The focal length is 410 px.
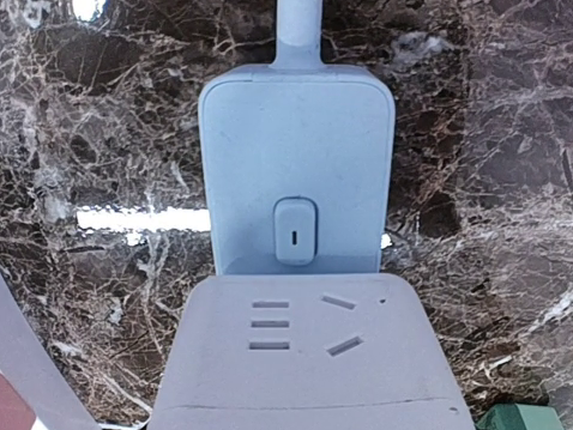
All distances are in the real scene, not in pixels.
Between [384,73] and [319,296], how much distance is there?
6.2cm

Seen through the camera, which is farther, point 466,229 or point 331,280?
point 466,229

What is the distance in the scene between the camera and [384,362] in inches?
2.87

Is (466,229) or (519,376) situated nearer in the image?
(466,229)

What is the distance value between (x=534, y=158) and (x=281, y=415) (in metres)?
0.108

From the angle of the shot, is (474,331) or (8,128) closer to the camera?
(8,128)

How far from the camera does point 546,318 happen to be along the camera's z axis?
14.7 cm

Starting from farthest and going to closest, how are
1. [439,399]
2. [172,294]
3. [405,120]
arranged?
[172,294], [405,120], [439,399]

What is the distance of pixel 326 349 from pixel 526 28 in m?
0.102

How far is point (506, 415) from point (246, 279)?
0.164 meters

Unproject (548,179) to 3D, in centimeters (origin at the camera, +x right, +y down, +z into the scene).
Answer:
(8.7, -1.2, 11.7)

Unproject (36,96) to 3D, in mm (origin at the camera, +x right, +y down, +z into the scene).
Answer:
(-82, -38, 114)

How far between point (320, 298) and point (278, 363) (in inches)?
0.81

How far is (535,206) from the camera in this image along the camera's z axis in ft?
0.402

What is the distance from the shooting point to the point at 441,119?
111 millimetres

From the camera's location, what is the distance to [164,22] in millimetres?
102

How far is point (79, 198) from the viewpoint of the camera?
13.2 cm

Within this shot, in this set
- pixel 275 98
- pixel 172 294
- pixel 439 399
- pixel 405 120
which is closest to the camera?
pixel 439 399

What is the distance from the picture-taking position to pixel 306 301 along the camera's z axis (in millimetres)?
89

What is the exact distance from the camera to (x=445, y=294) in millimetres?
142

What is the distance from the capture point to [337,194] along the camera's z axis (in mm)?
95

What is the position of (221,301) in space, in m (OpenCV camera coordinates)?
(-0.015, 0.019, 0.090)

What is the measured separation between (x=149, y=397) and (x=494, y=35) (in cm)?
21.1
